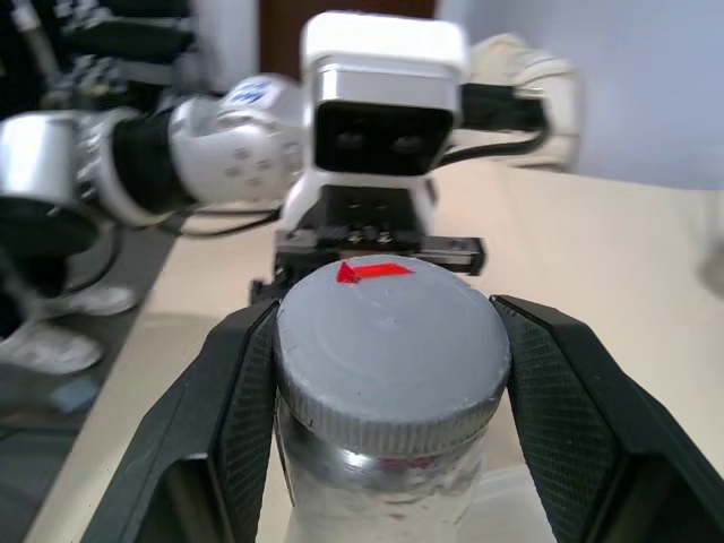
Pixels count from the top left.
- Is the breadth of the grey lid smaller than 3 inches? True or false?
- true
- How far into the scene is the grey lid, counting from the camera in inches?
- Roughly 3.2 inches.
